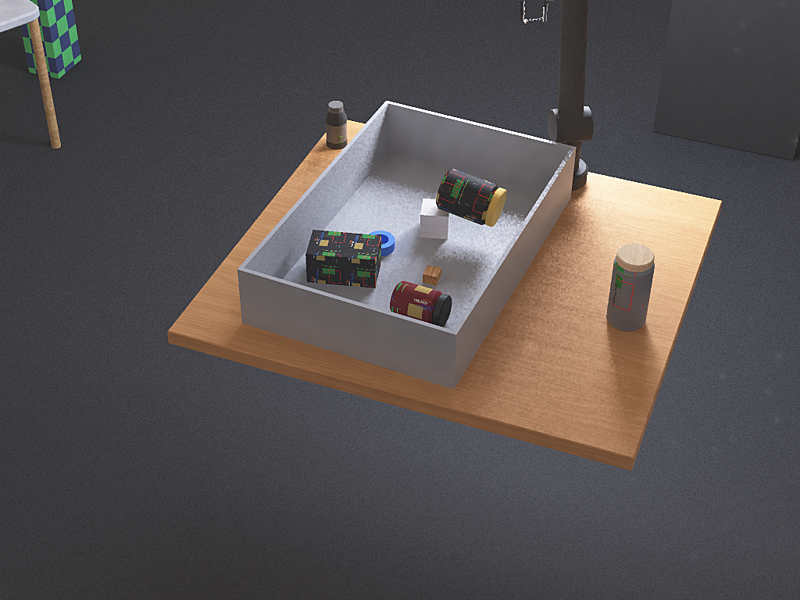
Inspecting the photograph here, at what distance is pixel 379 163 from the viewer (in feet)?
8.886

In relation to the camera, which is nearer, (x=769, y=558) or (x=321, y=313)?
(x=321, y=313)

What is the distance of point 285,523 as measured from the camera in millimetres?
2932

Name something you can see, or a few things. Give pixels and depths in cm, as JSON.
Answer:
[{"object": "cube", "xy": [433, 220], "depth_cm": 249.0}]

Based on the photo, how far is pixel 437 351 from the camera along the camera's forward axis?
2167 millimetres

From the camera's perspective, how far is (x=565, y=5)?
2459 mm

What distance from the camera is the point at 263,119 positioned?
13.798ft

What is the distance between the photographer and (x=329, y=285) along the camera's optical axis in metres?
2.406

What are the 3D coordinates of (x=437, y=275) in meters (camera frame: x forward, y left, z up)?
(2.400, -0.067, 0.044)

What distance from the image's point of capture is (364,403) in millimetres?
3223

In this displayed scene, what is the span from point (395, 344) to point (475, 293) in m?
0.255

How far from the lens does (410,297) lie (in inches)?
90.22

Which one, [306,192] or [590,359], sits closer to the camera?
[590,359]

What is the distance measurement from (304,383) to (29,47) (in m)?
1.771

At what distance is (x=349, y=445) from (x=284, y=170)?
1157mm

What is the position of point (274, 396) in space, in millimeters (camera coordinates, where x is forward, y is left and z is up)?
(3239, 305, -234)

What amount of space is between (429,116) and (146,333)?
3.741 feet

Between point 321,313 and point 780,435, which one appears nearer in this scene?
point 321,313
